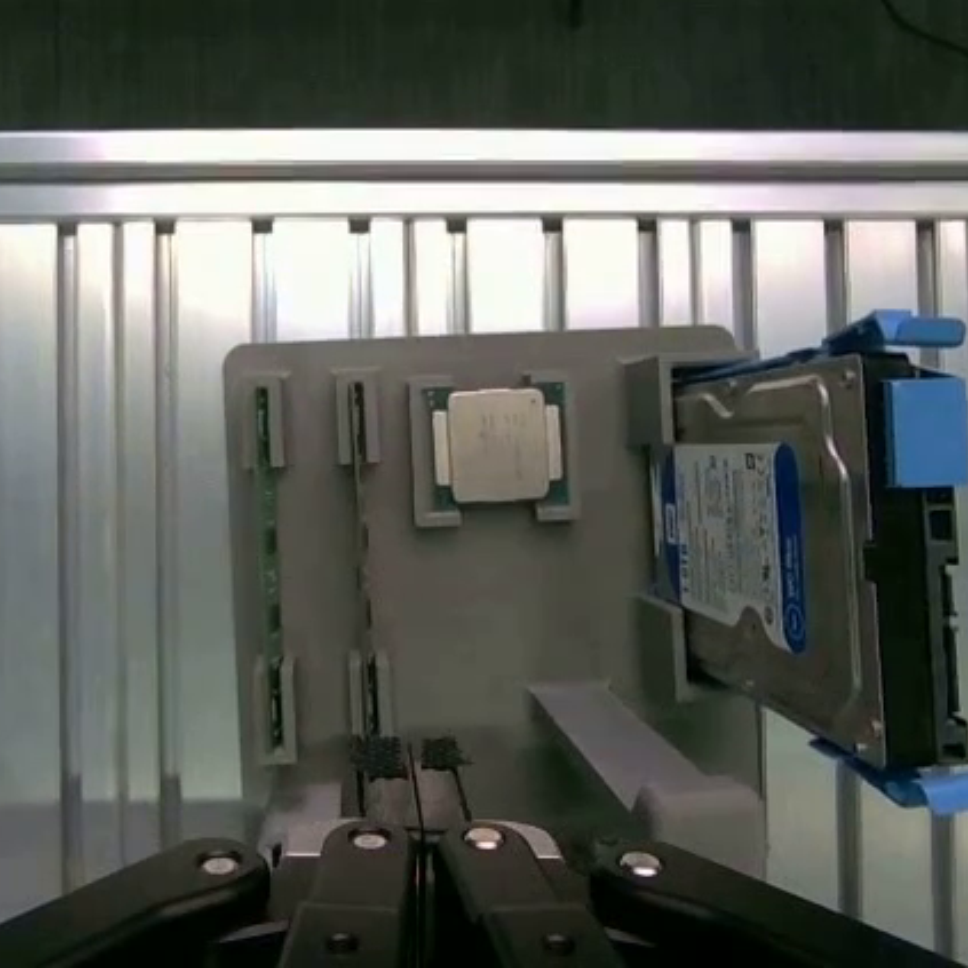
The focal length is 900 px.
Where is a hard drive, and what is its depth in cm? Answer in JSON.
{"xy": [811, 470], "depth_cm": 23.7}
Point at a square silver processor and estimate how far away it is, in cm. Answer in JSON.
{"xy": [500, 454], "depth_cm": 34.6}
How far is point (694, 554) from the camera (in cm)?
31.6
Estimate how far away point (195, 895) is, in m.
0.095
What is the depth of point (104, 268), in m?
0.366
